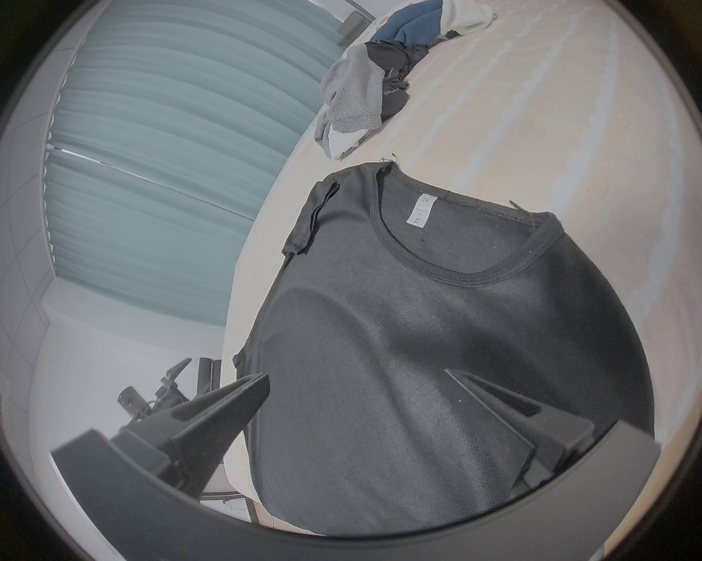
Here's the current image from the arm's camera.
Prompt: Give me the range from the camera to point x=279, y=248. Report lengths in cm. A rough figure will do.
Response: 49

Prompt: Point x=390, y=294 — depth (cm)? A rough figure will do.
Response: 16

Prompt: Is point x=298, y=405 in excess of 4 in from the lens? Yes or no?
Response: yes

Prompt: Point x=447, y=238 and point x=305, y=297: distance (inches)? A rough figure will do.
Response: 8

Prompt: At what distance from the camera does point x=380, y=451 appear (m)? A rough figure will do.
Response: 0.12

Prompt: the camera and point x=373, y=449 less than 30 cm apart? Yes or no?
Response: yes

